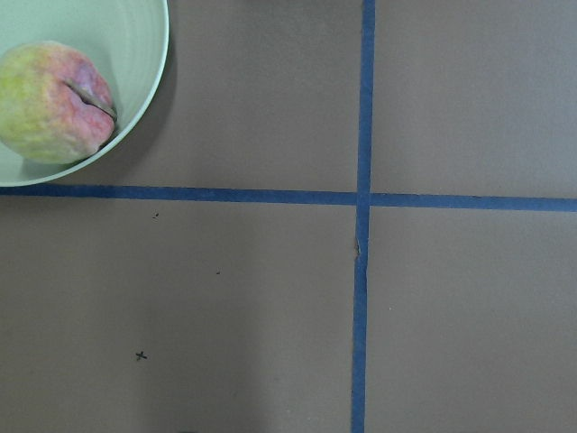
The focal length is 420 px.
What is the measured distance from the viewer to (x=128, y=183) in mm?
322

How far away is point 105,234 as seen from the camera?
320 millimetres

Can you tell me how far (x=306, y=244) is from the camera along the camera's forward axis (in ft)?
1.054

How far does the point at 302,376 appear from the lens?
12.51 inches

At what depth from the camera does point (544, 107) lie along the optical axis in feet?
1.071

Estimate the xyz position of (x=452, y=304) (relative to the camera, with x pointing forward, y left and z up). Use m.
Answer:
(0.320, -0.125, -0.069)

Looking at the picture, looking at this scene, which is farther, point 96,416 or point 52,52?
point 96,416

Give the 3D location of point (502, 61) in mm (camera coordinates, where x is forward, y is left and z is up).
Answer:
(328, -168, 121)

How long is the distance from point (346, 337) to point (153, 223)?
17.2cm

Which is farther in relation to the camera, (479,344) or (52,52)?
(479,344)

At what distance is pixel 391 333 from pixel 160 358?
17.8 centimetres

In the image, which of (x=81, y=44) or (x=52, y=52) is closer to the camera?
(x=52, y=52)

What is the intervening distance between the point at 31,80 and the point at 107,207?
105 millimetres

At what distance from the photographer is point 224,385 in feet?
1.040

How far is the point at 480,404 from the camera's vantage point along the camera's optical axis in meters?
0.318

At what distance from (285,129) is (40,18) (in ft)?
0.689

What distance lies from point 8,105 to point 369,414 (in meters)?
0.323

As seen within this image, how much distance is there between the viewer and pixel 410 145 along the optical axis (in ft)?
1.064

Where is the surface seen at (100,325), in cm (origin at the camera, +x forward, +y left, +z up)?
(31.8, 14.4, -8.4)

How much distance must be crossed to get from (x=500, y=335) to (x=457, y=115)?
17.3 cm

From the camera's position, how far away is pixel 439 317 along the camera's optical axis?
1.050ft
